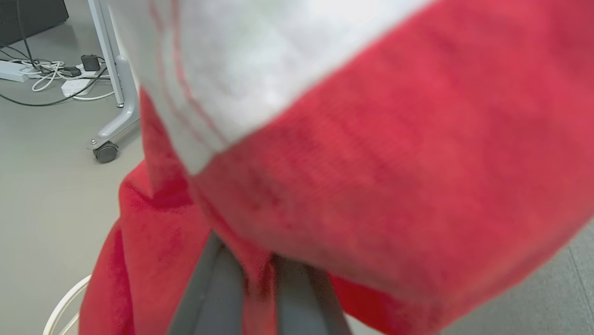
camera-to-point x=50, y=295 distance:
52 centimetres.
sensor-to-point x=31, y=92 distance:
103 centimetres.
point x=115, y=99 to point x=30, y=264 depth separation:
49 centimetres.
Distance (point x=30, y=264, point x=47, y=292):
9 centimetres.
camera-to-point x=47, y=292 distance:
52 centimetres.
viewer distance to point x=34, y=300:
51 centimetres.
